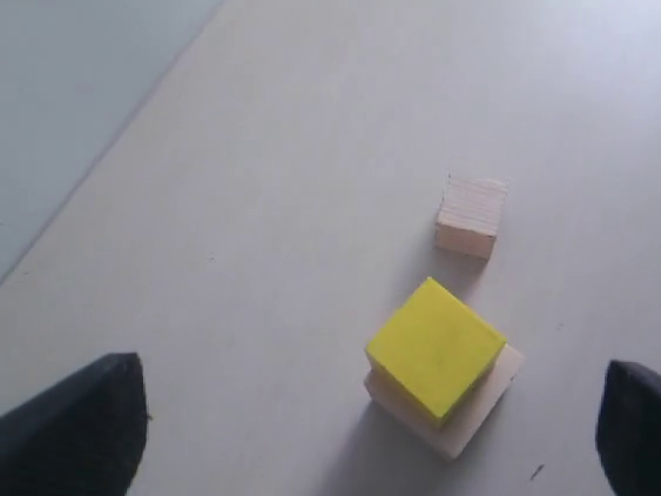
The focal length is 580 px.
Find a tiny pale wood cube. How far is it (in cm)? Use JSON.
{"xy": [467, 219], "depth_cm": 46.5}
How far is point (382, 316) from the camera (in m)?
0.49
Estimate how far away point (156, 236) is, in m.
0.53
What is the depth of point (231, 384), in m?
0.47
